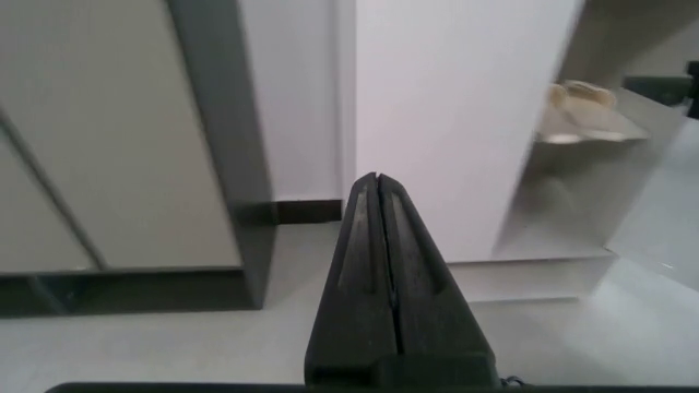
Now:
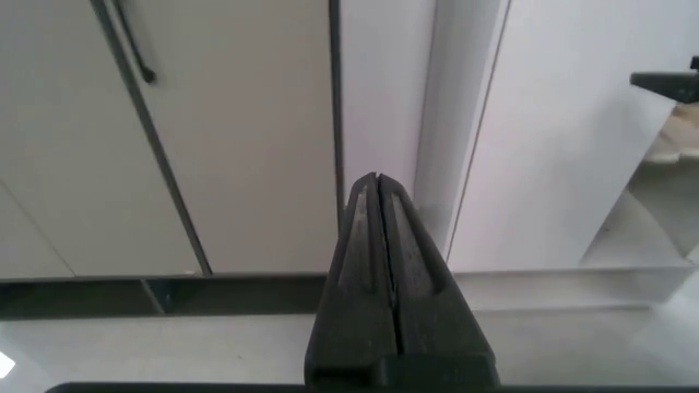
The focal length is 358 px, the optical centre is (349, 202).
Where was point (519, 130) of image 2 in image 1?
[391, 109]
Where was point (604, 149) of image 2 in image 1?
[489, 128]
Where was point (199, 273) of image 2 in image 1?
[92, 269]
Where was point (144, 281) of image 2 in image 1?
[36, 277]
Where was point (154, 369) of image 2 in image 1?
[46, 372]
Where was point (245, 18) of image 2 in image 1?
out of view
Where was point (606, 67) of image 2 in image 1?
[469, 36]
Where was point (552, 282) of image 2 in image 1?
[476, 274]
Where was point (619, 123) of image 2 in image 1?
[499, 100]
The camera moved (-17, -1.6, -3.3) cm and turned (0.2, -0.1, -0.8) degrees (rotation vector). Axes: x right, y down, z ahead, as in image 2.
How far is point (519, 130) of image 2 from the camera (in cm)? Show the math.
Match in image 1: (391, 109)
Lens distortion: small
Without the rotation = (391, 109) rotated by (-0.2, 0.1, 0.8) degrees = (393, 111)
Shift in x = 393 - 519 = -126 px
Pixels from centre = 393 - 349 = 44 px
Depth = (focal length · move right - pixels from centre · move ahead) / shift = (358 · (-17) - 44 · (-3.3)) / (-126) = (-6086 - (-145.2)) / (-126) = -5940.8 / (-126) = 47.1 cm
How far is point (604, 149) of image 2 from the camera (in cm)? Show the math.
Match in image 1: (489, 128)
Lens distortion: small
Without the rotation = (489, 128) rotated by (-0.2, 0.1, 0.8) degrees = (491, 131)
Shift in x = 491 - 604 = -113 px
Pixels from centre = 491 - 349 = 142 px
Depth = (focal length · move right - pixels from centre · move ahead) / shift = (358 · (-17) - 142 · (-3.3)) / (-113) = (-6086 - (-468.6)) / (-113) = -5617.4 / (-113) = 49.7 cm
